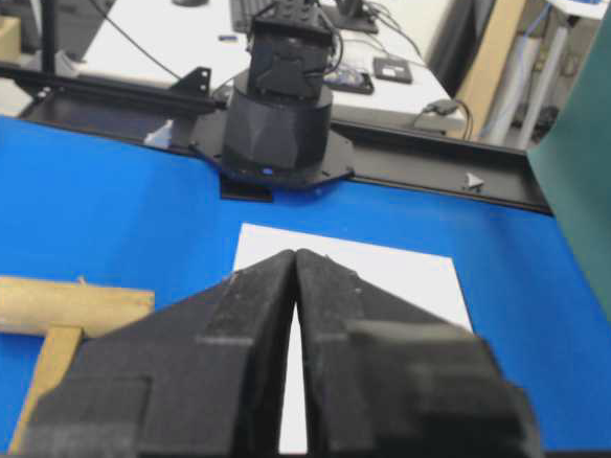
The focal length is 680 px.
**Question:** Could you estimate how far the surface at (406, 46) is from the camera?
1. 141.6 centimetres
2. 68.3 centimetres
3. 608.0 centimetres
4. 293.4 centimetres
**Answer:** 1

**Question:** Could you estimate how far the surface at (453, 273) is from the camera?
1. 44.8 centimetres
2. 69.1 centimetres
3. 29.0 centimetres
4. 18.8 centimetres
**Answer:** 2

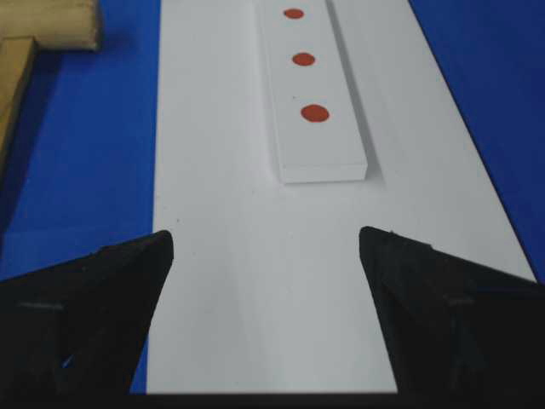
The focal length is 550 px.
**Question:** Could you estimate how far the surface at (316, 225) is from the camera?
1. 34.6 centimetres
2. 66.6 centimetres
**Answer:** 1

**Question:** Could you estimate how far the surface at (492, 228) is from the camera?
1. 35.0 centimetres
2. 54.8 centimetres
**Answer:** 1

